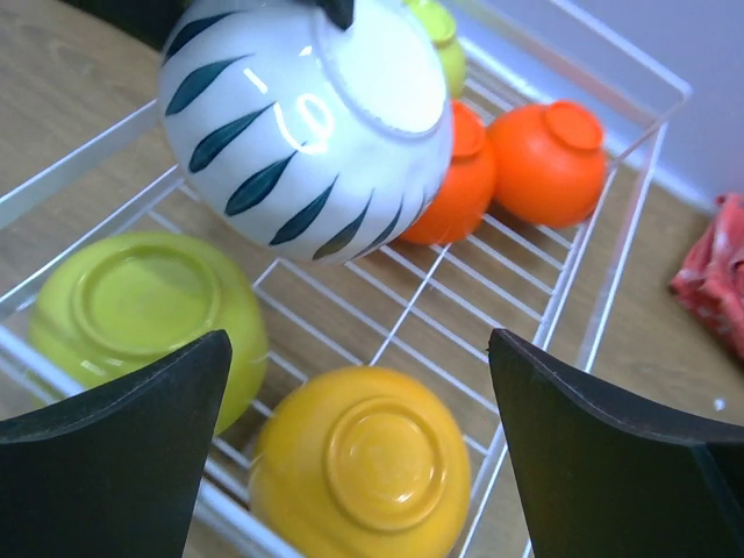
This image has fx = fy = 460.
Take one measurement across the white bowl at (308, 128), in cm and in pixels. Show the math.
Real size ≈ 9.3 cm
Opposite edges: (166, 131), (451, 131)
Size in pixels = 451 − 166 = 285 px
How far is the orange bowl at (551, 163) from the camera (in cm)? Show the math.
Real size ≈ 9.4 cm
Opposite edges: (542, 105), (555, 227)
Size in pixels = √((555 − 542)² + (227 − 105)²) = 123 px
Distance = focal length × real size ÷ size in pixels = 460 × 9.4 ÷ 123 = 35.2 cm
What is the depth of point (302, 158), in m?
0.130
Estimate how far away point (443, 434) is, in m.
0.207
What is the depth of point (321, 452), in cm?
18.7
